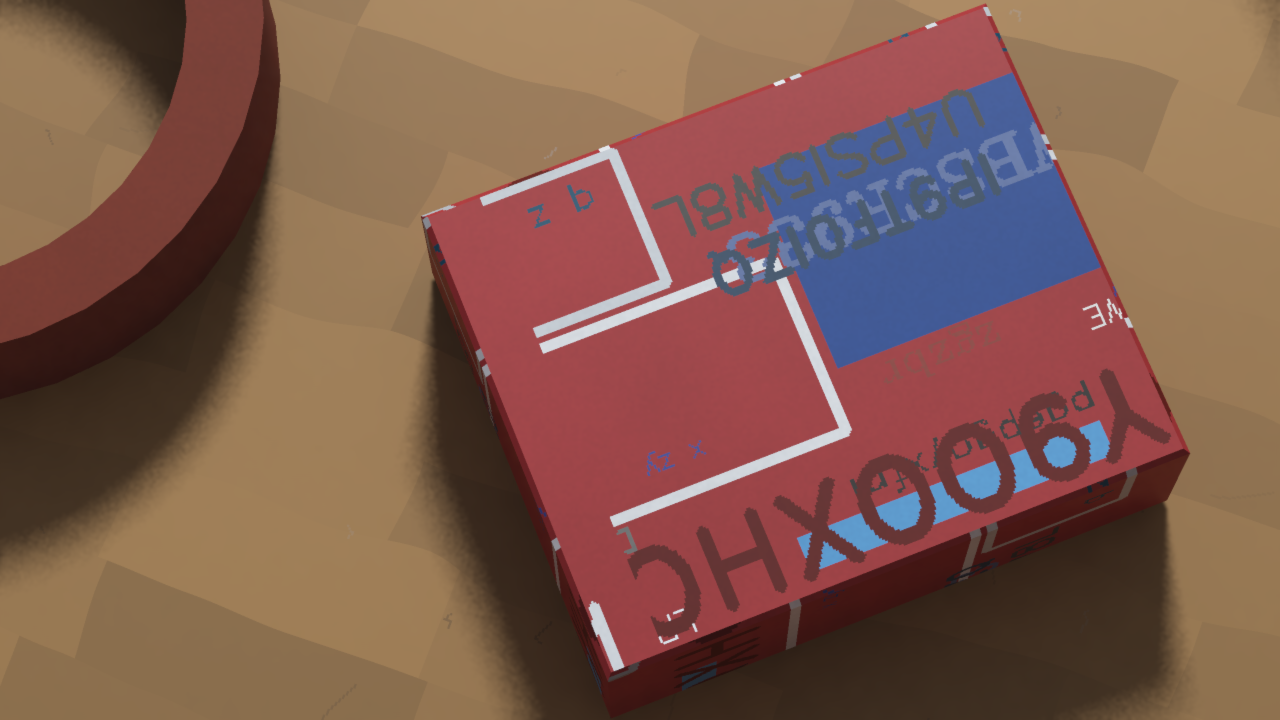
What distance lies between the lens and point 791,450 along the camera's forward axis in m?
0.520

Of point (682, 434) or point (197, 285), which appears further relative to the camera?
point (197, 285)

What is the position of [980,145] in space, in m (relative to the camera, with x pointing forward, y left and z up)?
(0.532, -0.047, 0.030)

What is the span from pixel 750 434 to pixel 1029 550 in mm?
47

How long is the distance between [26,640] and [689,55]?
12.9 cm

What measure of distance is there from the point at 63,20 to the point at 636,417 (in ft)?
0.371

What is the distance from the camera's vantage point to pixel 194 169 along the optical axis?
21.08 inches

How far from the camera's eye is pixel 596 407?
0.522 m

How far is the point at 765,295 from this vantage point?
0.526m

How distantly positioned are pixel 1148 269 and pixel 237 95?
13.4 cm

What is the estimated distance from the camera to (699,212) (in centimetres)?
53.0

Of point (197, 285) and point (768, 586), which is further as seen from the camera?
point (197, 285)

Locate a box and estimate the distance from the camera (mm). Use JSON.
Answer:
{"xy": [802, 358], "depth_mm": 523}

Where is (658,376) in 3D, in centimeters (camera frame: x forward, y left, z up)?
(52.3, -0.3, -0.2)

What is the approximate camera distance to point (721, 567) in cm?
51.5

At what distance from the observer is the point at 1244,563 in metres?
0.543

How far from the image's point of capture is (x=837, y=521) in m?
0.517
